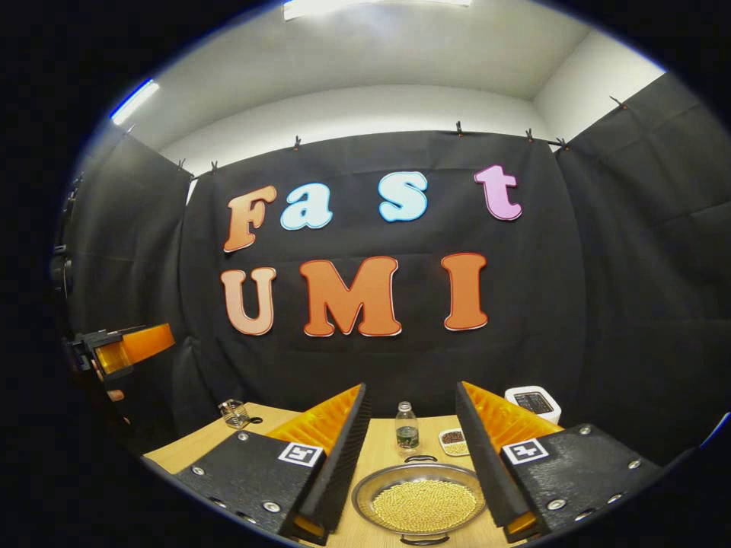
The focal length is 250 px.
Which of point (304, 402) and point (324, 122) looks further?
point (324, 122)

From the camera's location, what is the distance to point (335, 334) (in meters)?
0.84

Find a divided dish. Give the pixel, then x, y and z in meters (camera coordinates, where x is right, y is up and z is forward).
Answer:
(451,439), at (0.220, -0.540, 0.512)

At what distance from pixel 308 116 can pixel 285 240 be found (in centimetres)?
99.7

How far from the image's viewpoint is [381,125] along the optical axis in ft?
3.67

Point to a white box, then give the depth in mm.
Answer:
(534, 402), 420 mm

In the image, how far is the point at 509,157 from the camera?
0.84 meters

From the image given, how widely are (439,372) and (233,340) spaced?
0.83m

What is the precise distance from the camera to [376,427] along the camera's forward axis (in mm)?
648

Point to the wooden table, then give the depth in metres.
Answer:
[378,457], 0.479 metres

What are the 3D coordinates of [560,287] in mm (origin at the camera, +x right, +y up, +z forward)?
(748, -56, 725)

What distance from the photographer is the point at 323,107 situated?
1.20 m

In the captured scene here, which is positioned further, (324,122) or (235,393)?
(324,122)

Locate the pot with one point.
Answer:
[419, 502]

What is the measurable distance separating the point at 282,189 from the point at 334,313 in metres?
0.64

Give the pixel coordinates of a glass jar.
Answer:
(233, 413)

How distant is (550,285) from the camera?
73.4 centimetres

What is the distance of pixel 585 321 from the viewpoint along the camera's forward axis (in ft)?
2.23

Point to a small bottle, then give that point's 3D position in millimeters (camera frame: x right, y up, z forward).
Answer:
(406,430), at (78, -417, 457)

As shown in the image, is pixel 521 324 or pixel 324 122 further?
pixel 324 122

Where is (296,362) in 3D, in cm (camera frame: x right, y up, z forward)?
(-27.4, -37.4, 84.9)

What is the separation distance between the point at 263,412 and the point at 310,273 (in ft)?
2.12

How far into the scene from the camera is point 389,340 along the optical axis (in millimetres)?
811
